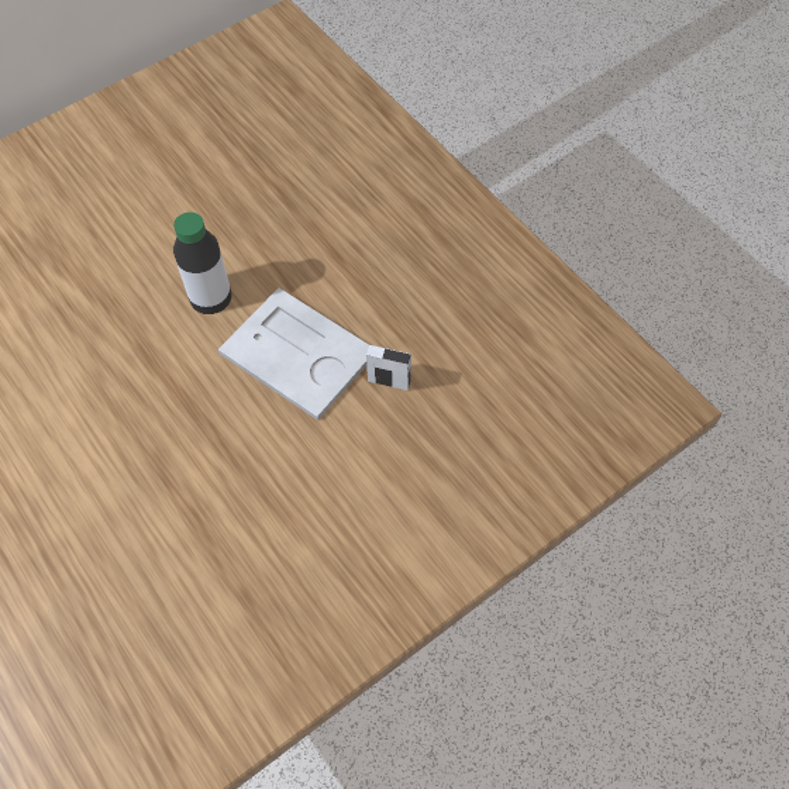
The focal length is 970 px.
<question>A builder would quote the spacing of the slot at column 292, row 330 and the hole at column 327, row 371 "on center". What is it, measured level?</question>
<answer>65 millimeters</answer>
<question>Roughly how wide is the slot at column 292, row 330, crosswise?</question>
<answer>30 millimeters</answer>
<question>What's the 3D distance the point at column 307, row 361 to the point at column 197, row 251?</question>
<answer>161 millimeters</answer>
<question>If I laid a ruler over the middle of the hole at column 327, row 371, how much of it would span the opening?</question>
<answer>38 millimeters</answer>
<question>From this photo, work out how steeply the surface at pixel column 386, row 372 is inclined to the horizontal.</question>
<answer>90°</answer>
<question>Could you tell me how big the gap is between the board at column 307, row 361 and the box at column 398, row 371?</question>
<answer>9 millimeters</answer>
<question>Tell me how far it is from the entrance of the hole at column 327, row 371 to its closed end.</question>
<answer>4 millimeters</answer>
